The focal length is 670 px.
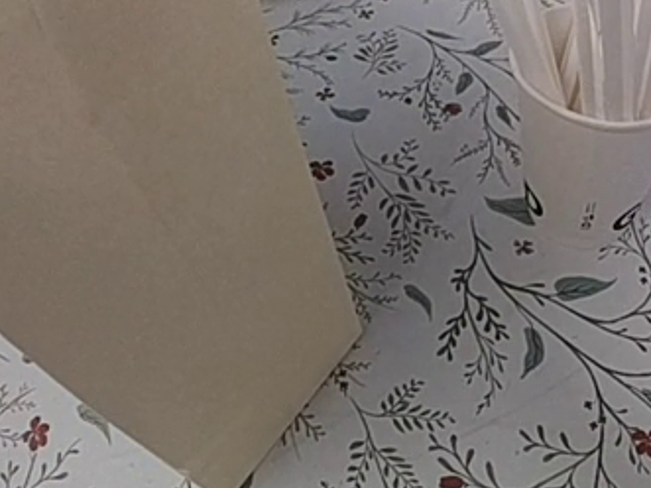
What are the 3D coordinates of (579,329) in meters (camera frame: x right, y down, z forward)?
(0.126, 0.044, 0.316)

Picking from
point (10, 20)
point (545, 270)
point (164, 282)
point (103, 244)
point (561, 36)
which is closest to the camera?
point (10, 20)

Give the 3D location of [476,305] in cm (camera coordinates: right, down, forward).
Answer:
(7.7, 3.2, 33.5)

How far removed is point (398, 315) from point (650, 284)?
0.134 metres

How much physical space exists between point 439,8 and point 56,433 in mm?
393

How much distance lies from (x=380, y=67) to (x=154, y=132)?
30.8 cm

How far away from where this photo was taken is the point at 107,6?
0.141 m

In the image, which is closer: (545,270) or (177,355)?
(177,355)

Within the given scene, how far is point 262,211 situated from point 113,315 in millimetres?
63

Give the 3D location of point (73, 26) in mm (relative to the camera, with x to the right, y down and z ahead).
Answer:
(-57, -47, 136)

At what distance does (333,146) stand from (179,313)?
0.226 metres

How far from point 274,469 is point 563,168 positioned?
0.195m

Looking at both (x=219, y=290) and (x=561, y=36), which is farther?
(x=561, y=36)

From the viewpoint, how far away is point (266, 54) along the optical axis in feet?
0.630

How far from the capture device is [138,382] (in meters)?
0.213

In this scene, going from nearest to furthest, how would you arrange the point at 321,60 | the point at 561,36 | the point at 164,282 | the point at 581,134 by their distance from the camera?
the point at 164,282, the point at 581,134, the point at 561,36, the point at 321,60

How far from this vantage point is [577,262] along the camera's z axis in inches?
13.29

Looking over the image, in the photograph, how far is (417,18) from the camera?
1.578ft

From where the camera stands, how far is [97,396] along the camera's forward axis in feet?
0.655

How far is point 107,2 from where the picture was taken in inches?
5.52

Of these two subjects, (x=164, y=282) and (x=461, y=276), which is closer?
(x=164, y=282)

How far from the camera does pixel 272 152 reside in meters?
0.215

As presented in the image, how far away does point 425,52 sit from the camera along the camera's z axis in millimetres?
456
